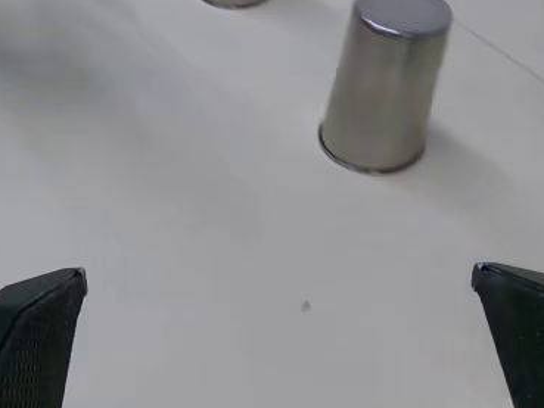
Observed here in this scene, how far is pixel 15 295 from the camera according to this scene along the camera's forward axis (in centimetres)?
8.0

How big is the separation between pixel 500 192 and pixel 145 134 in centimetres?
19.3

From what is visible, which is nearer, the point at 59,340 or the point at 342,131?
the point at 59,340

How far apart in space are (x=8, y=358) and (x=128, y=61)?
1.086ft

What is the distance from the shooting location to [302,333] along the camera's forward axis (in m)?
0.244

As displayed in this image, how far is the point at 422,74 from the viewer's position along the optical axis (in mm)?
282

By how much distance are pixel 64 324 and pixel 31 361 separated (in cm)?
1.6

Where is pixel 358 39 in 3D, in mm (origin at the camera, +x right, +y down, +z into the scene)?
(40, -77, 279)

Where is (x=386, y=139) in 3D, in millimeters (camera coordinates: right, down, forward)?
(58, -33, 306)

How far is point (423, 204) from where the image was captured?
0.304 metres

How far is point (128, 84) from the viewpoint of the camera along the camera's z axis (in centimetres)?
35.5

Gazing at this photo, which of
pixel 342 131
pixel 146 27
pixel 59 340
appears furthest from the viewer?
pixel 146 27

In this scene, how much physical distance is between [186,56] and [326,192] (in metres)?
0.143

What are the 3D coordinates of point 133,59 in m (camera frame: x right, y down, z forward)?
(-0.089, -0.093, 0.373)

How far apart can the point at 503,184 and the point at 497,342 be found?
23.5 centimetres

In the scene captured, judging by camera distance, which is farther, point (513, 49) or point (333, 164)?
point (513, 49)

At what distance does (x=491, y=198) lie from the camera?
0.310m

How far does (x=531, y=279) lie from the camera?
3.62 inches

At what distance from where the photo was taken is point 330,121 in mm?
318

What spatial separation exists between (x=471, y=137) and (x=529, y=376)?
0.891ft

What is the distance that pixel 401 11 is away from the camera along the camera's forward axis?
10.77 inches

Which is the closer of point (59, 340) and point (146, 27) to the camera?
point (59, 340)

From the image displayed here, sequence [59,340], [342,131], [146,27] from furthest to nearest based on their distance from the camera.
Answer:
[146,27] > [342,131] > [59,340]
